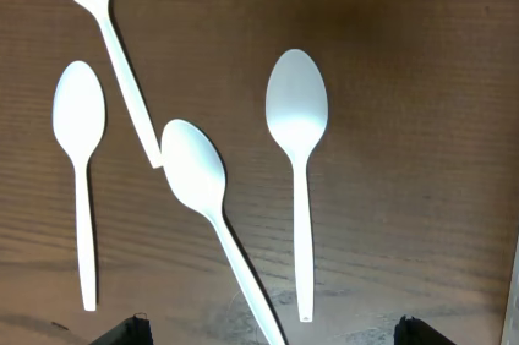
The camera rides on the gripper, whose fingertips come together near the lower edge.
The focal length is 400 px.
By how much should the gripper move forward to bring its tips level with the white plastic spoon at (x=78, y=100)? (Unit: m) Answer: 0.191 metres
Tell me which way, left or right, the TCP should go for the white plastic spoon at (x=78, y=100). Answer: left
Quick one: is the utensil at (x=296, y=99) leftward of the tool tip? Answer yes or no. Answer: no
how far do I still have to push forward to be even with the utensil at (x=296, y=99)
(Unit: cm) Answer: 17.2 centimetres
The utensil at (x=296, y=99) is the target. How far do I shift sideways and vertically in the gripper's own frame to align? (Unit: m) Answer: right 0.017 metres, up 0.020 metres
